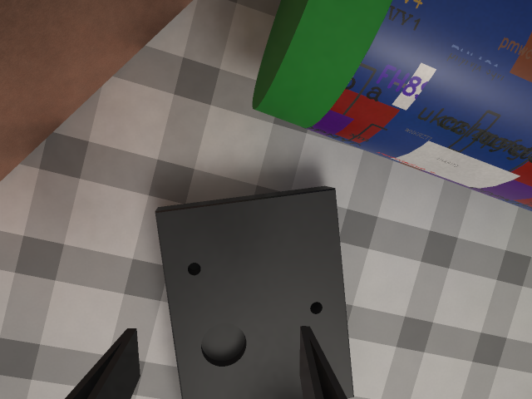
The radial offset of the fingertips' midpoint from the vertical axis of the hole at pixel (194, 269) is 1.4 cm.
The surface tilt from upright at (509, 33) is 79°.
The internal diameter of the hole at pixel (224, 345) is 1.5 cm.
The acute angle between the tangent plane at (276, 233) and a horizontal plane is 0°.
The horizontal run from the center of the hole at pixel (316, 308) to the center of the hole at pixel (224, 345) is 3.3 cm.
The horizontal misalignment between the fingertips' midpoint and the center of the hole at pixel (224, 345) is 1.3 cm.
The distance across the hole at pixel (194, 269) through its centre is 0.4 cm.
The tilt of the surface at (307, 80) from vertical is 36°.
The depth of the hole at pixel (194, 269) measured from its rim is 0.7 cm.
